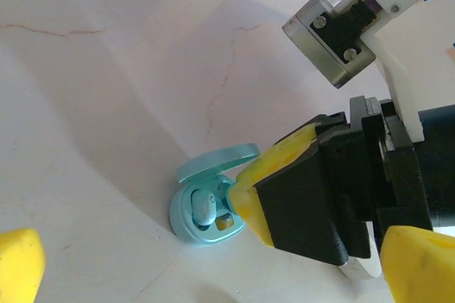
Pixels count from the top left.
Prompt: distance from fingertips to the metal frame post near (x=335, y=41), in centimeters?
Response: 10.3

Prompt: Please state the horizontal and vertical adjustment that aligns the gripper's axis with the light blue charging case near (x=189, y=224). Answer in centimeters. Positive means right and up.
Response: -1.1, -6.5

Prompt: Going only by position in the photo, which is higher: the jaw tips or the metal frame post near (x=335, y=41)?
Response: the metal frame post near (x=335, y=41)

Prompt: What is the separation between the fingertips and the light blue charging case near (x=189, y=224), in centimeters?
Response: 10.2

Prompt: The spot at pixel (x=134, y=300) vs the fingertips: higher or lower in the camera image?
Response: lower

